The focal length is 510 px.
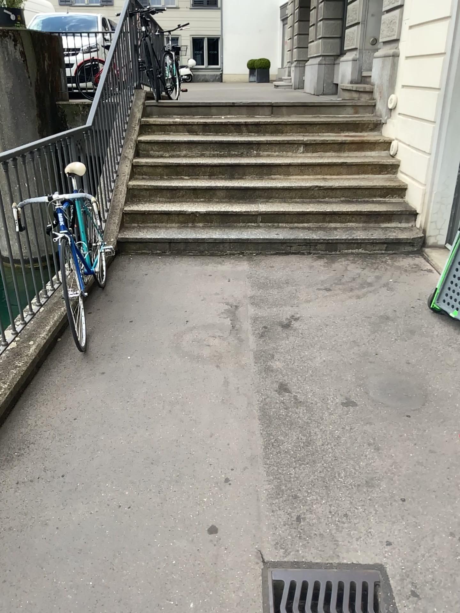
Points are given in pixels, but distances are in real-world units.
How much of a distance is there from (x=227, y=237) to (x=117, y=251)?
1.05m

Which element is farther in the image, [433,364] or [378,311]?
[378,311]

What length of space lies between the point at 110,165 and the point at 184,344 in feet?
7.25

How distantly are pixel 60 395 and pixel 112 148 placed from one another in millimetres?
2761

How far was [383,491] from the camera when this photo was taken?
6.74 ft

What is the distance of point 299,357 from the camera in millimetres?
3012

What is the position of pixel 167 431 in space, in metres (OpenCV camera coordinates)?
(-0.29, 0.62, 2.40)

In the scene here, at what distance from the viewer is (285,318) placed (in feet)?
11.4

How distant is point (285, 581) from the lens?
5.73 ft

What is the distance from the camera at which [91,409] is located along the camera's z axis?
99.7 inches

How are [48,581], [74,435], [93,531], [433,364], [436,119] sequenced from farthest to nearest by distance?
[436,119]
[433,364]
[74,435]
[93,531]
[48,581]

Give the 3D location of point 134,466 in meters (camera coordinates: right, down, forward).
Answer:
(-0.40, 0.71, 2.17)

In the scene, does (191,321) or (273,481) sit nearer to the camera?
(273,481)

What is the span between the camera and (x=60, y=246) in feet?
10.1

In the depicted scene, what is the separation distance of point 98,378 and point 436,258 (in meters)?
3.05

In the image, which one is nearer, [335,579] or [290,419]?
[335,579]

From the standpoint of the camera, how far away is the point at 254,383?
2.77m

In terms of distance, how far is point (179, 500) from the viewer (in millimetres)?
2012

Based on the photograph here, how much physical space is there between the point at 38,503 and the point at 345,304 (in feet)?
7.96

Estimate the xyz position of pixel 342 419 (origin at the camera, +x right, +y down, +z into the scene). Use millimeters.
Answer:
(551, 579, 2473)

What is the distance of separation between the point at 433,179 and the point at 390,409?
8.87ft

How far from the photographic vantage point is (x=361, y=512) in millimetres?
1956

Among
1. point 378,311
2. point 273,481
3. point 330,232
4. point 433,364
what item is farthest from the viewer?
point 330,232
